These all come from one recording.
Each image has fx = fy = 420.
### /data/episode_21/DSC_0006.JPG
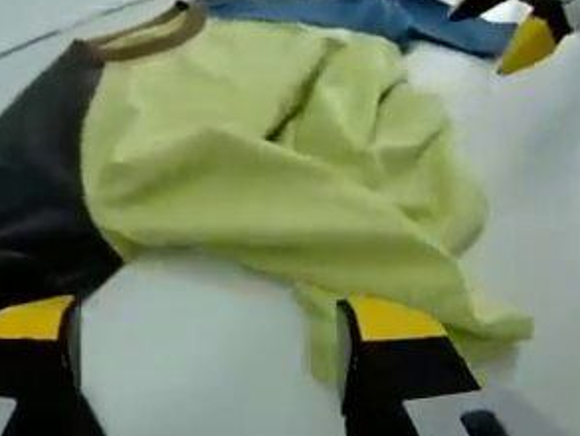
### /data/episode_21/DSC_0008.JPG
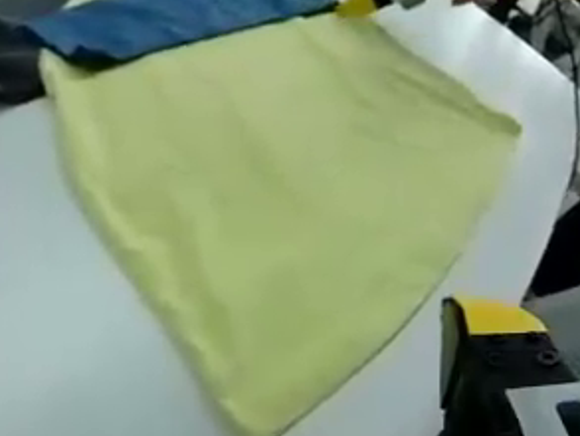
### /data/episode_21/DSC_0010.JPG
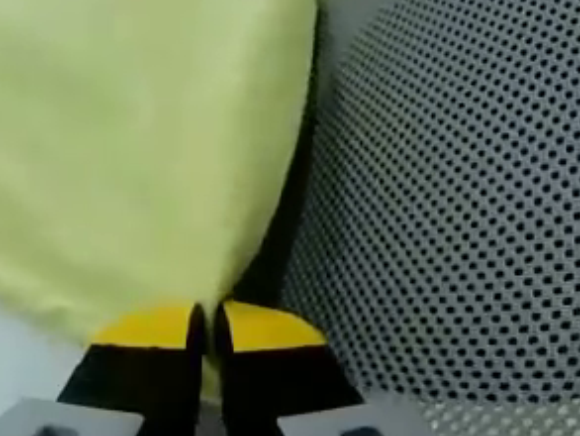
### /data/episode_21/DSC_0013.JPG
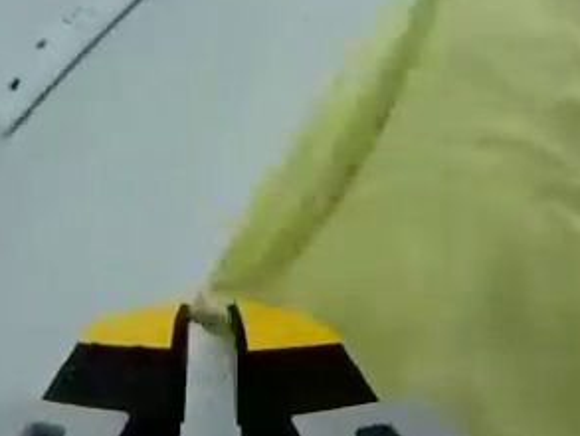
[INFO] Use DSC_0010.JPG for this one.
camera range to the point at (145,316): 10.3 cm
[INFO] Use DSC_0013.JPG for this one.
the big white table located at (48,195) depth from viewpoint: 18.1 cm
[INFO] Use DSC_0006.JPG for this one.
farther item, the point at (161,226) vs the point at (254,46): the point at (254,46)
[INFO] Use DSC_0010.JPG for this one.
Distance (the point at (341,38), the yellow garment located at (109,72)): 11.1 cm
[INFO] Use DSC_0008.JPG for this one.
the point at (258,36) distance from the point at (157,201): 20.0 cm
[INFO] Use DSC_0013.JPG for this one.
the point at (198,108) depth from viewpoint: 18.8 cm
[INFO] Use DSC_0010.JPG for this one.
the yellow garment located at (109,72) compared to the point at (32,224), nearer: the point at (32,224)
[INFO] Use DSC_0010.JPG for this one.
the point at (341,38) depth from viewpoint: 18.5 cm
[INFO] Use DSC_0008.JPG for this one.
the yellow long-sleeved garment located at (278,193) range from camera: 24.3 cm
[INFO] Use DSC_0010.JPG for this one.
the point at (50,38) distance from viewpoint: 16.7 cm
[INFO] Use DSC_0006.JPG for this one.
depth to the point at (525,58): 24.4 cm
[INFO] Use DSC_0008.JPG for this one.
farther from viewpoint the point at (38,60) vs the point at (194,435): the point at (38,60)
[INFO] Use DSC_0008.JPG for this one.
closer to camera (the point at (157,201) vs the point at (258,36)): the point at (157,201)
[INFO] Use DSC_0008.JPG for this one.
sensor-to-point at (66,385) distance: 14.7 cm
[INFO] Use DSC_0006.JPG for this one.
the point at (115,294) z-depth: 19.0 cm
